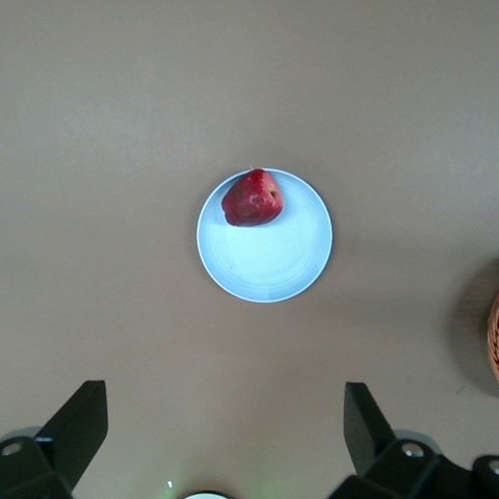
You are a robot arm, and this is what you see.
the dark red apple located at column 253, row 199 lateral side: Right.
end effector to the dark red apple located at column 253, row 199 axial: 14.8 in.
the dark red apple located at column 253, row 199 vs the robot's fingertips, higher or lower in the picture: Higher.
